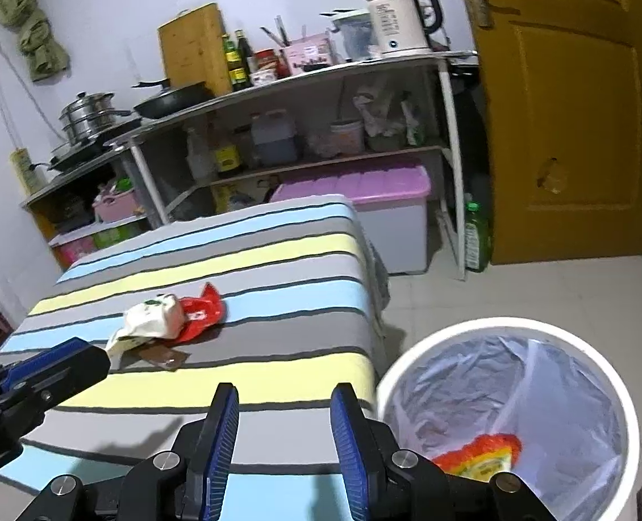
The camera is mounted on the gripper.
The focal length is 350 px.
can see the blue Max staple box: N
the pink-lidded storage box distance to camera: 42.9 inches
